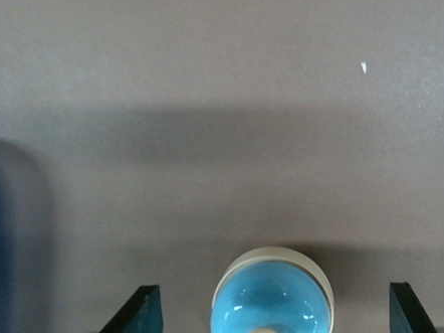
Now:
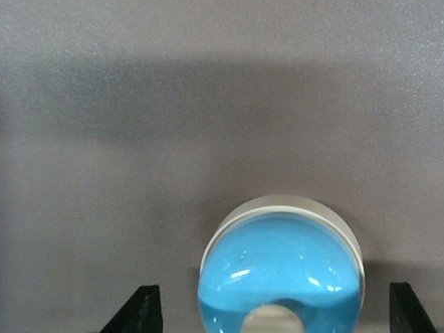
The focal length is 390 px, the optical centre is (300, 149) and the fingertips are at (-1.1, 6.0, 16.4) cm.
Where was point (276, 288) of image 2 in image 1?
[266, 316]
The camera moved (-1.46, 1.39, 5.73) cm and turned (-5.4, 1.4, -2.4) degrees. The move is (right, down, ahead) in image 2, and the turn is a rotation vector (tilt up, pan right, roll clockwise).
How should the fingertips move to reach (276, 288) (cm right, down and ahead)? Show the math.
In image 1: (266, 316)
Lens distortion: small
With the camera's turn undone = (266, 316) rotated by (5.4, -1.4, 2.4) degrees = (252, 273)
Disparity in x = 252 − 276 = -24 px
Pixels from centre = 252 − 300 = -48 px
Depth = (focal length × move right − pixels from centre × move ahead) / disparity = (390 × (-1.46) − (-48) × 5.73) / (-24) = (-569.4 − (-275.04)) / (-24) = -294.36 / (-24) = 12.3 cm
Right of the camera = (x − centre x) × depth / focal length = (276 − 300) × 12.3 / 390 = -0.8 cm
Down from the camera = (y − centre y) × depth / focal length = (288 − 149) × 12.3 / 390 = 4.4 cm
Offset = (right, down, depth) − fingertips = (-0.8, 4.4, 12.3) − (-1.1, 6.0, 16.4) = (0.3, -1.6, -4.1) cm
Is that point where the fingertips would close? no
